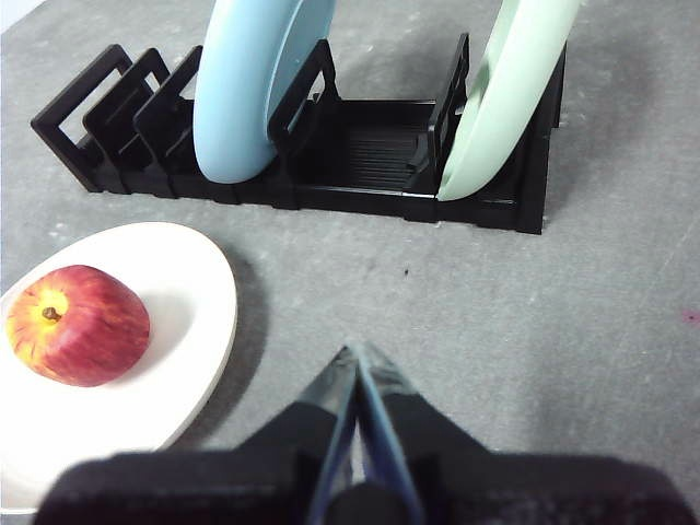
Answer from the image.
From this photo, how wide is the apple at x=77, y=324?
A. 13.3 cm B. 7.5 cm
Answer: B
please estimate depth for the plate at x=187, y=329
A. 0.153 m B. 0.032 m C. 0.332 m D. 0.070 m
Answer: C
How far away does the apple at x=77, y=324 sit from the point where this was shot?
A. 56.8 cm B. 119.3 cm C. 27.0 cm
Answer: C
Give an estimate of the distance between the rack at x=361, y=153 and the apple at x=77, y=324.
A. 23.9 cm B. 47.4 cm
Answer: A
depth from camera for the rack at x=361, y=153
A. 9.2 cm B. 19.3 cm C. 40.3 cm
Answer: C
